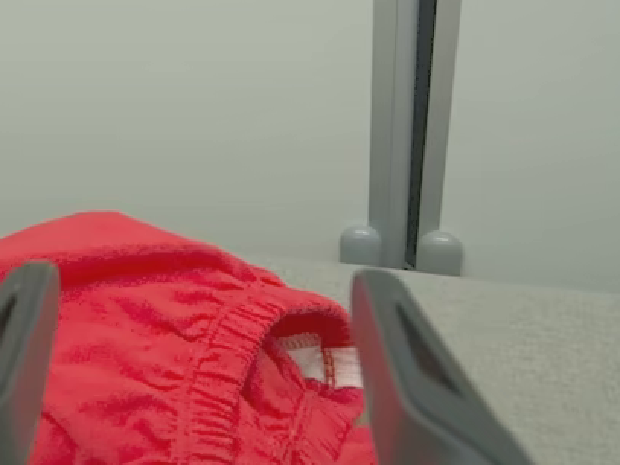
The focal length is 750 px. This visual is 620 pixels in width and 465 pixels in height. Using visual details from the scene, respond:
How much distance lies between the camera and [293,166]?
2.268 feet

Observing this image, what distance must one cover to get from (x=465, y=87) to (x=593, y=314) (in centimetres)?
29.7

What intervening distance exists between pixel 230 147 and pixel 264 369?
484mm

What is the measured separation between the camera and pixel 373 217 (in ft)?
2.30

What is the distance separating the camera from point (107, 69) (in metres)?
0.69

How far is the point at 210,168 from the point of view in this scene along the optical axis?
0.71m

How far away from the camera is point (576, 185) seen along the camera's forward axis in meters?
0.64

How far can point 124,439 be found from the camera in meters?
0.19

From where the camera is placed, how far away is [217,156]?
2.304 ft

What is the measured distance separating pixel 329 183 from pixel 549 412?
417 millimetres

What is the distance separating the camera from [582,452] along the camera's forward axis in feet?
0.91

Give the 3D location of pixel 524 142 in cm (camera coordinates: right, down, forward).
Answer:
(17.3, -7.4, 63.6)

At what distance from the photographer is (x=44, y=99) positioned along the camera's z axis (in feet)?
2.35

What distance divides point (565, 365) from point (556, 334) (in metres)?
0.03

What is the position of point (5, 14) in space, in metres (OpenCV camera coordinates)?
(-0.292, -0.210, 0.684)

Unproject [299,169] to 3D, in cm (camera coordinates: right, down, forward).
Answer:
(-1.1, -5.8, 69.1)

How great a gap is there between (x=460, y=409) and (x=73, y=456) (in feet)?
0.47

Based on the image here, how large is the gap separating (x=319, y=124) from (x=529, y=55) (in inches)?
6.99
